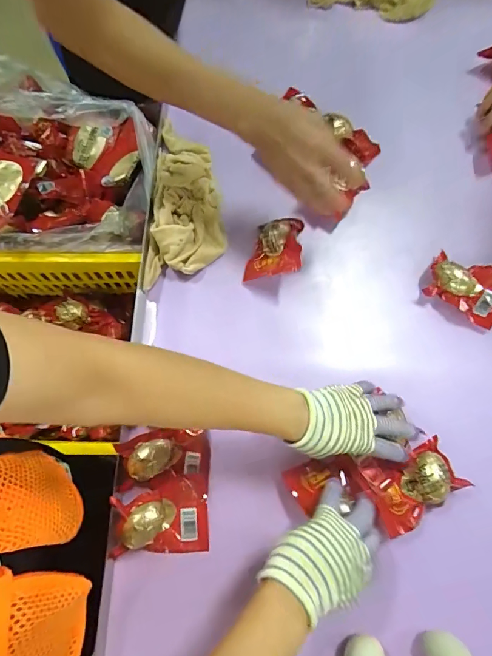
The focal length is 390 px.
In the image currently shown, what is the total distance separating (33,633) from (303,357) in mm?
438

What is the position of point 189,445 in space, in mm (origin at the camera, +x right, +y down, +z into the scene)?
(-74, 154, 516)

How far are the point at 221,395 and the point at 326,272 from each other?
309 millimetres

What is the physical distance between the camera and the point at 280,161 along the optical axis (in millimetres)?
483

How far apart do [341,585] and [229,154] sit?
738 millimetres

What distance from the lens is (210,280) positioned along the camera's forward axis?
1.947 ft

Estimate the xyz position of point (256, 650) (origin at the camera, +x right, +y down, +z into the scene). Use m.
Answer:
(0.008, 0.256, 0.313)

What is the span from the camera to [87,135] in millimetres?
659

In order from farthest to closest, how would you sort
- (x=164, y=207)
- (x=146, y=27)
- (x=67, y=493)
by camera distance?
(x=164, y=207) → (x=67, y=493) → (x=146, y=27)

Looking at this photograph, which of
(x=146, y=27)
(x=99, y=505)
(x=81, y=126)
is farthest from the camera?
(x=99, y=505)

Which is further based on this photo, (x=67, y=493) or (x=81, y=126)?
(x=81, y=126)

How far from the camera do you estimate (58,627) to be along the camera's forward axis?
14.93 inches

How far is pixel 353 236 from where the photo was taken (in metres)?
0.608

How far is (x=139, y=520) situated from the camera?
0.461 meters

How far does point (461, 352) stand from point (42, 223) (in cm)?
67.4

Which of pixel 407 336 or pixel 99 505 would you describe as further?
pixel 99 505

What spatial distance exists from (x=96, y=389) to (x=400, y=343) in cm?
46.3

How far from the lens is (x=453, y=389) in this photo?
1.945 ft

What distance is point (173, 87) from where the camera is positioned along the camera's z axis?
0.459 metres

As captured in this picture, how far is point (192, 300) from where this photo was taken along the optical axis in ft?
1.949

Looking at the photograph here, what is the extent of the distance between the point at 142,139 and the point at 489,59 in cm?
63.1

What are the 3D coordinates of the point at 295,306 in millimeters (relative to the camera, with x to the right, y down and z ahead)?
(75, -33, 593)

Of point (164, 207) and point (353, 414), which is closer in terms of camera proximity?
point (353, 414)
